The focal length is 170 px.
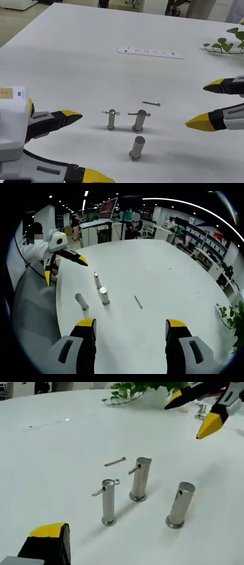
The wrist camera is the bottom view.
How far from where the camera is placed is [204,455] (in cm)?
40.9

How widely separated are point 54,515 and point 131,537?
0.10 metres

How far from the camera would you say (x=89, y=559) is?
0.550 feet

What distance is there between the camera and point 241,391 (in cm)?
19.5

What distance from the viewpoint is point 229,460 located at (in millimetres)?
404

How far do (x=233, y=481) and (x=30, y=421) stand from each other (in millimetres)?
617

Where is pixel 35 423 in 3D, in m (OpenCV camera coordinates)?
(-0.289, -0.148, 0.483)

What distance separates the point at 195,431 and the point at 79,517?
1.803 feet

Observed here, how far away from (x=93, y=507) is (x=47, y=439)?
0.25 metres

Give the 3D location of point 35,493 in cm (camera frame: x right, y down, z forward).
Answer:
(-13.7, 3.4, 24.1)

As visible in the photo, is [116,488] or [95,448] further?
[95,448]

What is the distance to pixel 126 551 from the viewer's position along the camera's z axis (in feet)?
0.59

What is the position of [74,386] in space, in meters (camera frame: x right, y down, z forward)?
(-0.955, -1.546, 2.771)

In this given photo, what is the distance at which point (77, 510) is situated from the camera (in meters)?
0.23

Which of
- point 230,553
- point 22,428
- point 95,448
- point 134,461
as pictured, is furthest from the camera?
point 22,428

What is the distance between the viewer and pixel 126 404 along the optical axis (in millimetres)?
863

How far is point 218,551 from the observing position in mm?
175

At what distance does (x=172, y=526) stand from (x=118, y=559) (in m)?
0.09

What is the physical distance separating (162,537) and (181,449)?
11.49 inches

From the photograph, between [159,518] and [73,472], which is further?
[73,472]

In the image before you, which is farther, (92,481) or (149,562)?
(92,481)

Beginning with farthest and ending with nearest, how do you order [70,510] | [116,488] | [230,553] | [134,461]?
1. [134,461]
2. [116,488]
3. [70,510]
4. [230,553]

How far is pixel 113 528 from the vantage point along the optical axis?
0.681ft
